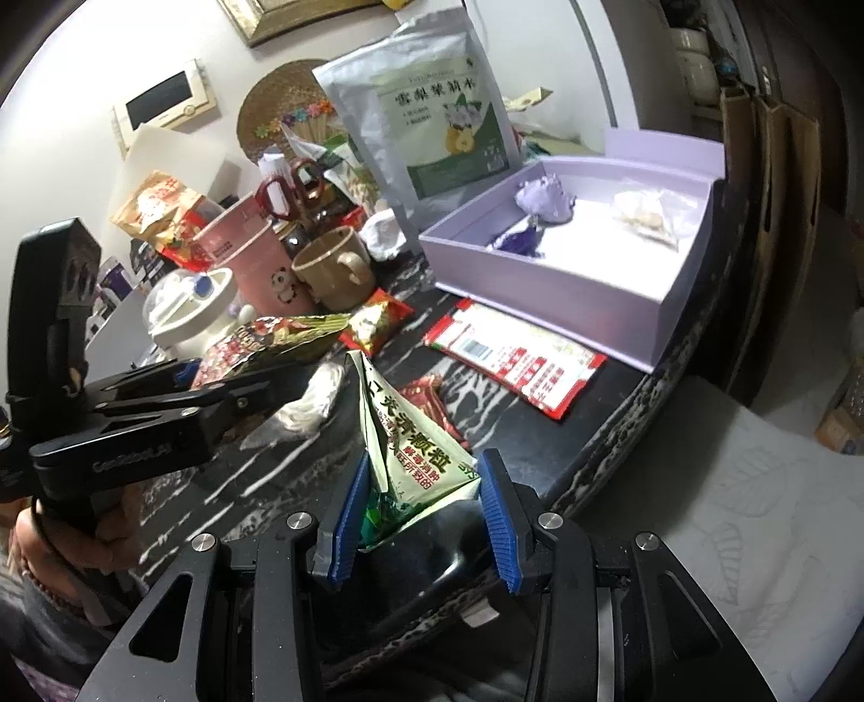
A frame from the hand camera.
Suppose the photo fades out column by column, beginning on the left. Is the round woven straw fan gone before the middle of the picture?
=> yes
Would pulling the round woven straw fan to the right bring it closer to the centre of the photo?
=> yes
